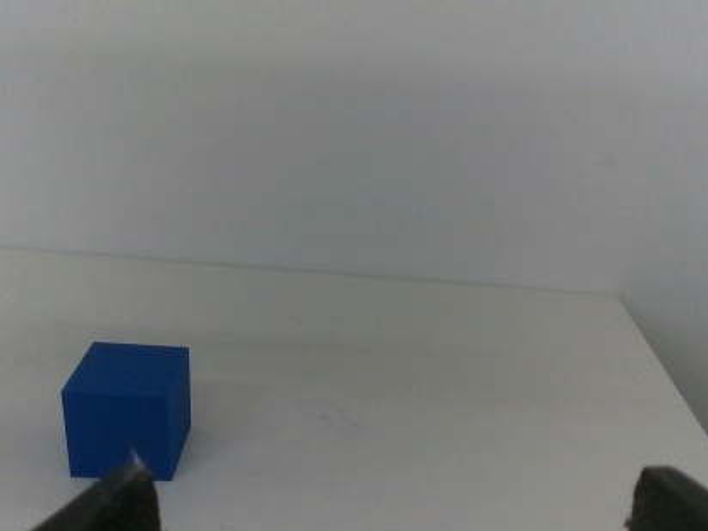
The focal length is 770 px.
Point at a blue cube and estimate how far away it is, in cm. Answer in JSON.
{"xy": [129, 408], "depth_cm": 37.1}
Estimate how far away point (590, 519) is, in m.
0.391
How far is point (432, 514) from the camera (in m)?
0.386
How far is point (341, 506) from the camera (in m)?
0.387
